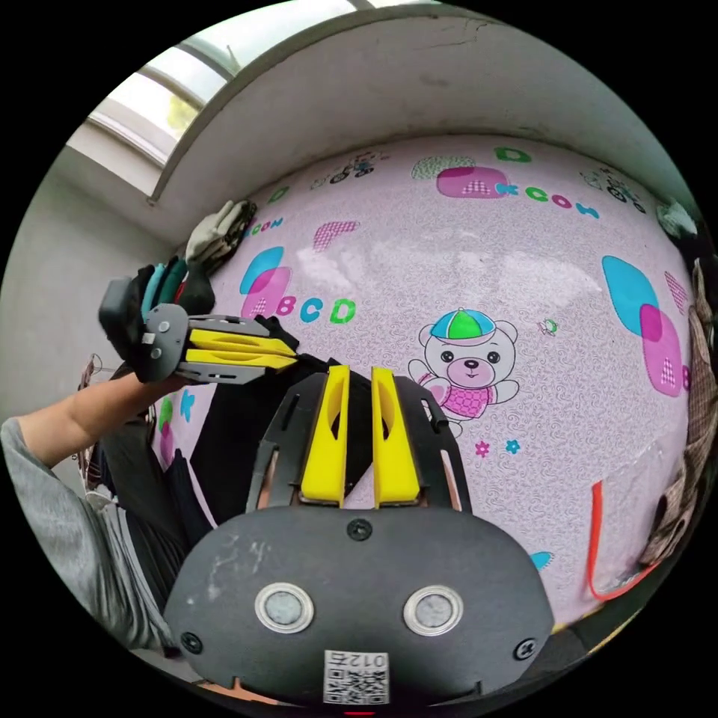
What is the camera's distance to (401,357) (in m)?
0.266

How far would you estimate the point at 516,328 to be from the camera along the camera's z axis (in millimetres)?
213

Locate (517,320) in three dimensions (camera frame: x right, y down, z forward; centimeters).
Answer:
(19.4, -5.5, 21.4)

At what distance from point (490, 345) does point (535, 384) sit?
2.85 inches

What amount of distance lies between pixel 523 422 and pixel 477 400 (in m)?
0.062

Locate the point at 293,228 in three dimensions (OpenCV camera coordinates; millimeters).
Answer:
(-177, -355, 464)

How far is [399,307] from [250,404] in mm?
295

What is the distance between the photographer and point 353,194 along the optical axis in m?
0.407

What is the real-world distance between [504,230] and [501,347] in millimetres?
200

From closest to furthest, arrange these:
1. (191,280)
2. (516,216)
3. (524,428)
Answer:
(524,428) < (516,216) < (191,280)

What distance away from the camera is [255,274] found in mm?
473

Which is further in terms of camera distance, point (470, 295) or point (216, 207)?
point (216, 207)

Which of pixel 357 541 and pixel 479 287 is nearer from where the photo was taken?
pixel 357 541

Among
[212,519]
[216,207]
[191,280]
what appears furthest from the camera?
[216,207]

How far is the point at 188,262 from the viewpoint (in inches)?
21.53

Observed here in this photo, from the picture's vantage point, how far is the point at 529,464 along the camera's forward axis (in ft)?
0.560

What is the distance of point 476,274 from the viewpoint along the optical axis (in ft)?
0.819

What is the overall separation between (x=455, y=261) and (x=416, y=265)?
59 mm

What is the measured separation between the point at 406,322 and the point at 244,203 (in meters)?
0.810

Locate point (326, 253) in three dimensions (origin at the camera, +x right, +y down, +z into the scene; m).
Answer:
(-0.069, -0.221, 0.379)

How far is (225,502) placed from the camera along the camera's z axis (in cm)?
31.8

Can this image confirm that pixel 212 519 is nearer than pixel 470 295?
No

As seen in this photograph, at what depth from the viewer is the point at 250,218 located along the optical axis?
0.616 metres
